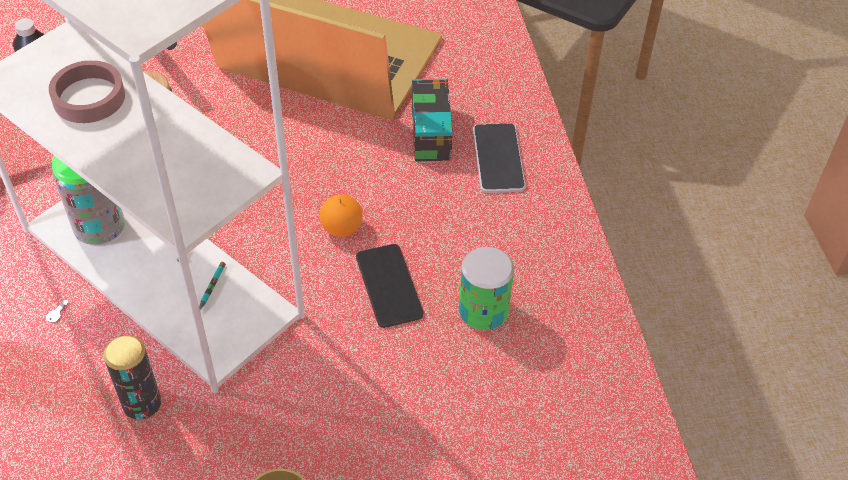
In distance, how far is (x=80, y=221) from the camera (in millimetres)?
1658

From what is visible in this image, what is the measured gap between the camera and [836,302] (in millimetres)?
2427

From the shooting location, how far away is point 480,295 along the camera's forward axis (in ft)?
5.135

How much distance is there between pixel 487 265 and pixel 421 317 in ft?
0.460

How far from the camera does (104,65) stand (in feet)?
4.867

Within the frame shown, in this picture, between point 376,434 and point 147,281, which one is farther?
point 147,281

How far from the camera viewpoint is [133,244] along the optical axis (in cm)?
170.9

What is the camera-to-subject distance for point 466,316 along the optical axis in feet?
5.322

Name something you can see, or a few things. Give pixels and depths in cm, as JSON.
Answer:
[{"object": "pen", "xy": [212, 284], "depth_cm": 165.3}, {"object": "phone", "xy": [389, 285], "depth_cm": 167.2}]

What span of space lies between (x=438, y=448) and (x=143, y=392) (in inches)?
15.72

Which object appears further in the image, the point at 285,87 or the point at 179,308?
the point at 285,87

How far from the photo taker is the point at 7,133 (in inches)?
73.50

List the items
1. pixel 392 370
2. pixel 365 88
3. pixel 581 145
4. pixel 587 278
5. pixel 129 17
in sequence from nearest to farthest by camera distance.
pixel 129 17
pixel 392 370
pixel 587 278
pixel 365 88
pixel 581 145

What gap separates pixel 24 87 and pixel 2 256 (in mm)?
332

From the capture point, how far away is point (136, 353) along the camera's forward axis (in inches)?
56.72

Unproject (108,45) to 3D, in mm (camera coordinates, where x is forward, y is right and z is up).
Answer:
(1110, -312, 192)

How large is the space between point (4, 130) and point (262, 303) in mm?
585

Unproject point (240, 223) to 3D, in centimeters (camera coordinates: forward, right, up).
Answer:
(175.3, -28.7, 2.6)
